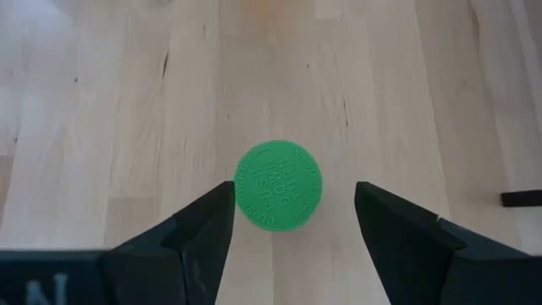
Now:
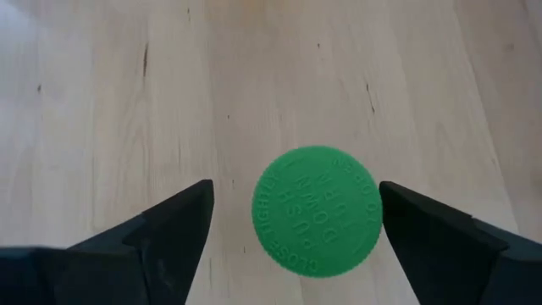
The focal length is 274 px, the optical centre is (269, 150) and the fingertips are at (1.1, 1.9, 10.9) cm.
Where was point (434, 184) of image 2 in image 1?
[392, 185]
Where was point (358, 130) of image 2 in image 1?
[333, 138]
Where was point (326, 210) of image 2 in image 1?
[283, 184]
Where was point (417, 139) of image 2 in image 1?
[380, 150]
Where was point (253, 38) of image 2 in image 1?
[255, 54]
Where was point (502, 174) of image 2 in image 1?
[446, 184]
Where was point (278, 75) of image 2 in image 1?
[271, 87]
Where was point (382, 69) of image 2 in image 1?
[358, 92]
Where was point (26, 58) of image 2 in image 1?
[65, 55]
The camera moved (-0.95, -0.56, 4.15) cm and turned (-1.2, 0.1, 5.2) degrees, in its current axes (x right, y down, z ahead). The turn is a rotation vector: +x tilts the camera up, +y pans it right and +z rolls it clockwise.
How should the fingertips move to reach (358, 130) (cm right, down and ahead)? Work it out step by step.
In image 1: (333, 138)
Lens distortion: small
With the camera's turn undone = (333, 138) rotated by (1.2, -0.1, -5.2) degrees = (331, 127)
Shift in x = 331 - 358 = -27 px
Pixels from centre = 331 - 269 = 62 px
Depth = (focal length * move right - pixels from centre * move ahead) / shift = (274 * (-0.95) - 62 * 4.15) / (-27) = (-260.3 - 257.3) / (-27) = -517.6 / (-27) = 19.2 cm
Right of the camera = (x - centre x) * depth / focal length = (358 - 269) * 19.2 / 274 = 6.2 cm
Down from the camera = (y - centre y) * depth / focal length = (130 - 150) * 19.2 / 274 = -1.4 cm
From the fingertips = (right, down, depth) - fingertips = (6.2, -1.4, 19.2) - (1.1, 1.9, 10.9) = (5.1, -3.3, 8.3) cm
Between the fingers? no
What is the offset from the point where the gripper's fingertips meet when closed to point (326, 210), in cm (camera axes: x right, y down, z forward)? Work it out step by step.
In image 1: (283, 184)
Lens distortion: small
With the camera's turn undone = (283, 184) rotated by (1.2, -0.1, -5.2) degrees = (285, 177)
Shift in x = 285 - 326 = -41 px
Pixels from centre = 285 - 269 = 16 px
Depth = (focal length * move right - pixels from centre * move ahead) / shift = (274 * (-0.95) - 16 * 4.15) / (-41) = (-260.3 - 66.4) / (-41) = -326.7 / (-41) = 8.0 cm
Right of the camera = (x - centre x) * depth / focal length = (326 - 269) * 8.0 / 274 = 1.7 cm
Down from the camera = (y - centre y) * depth / focal length = (210 - 150) * 8.0 / 274 = 1.8 cm
From the fingertips = (right, down, depth) - fingertips = (1.7, 1.8, 8.0) - (1.1, 1.9, 10.9) = (0.6, -0.1, -2.9) cm
Between the fingers? maybe
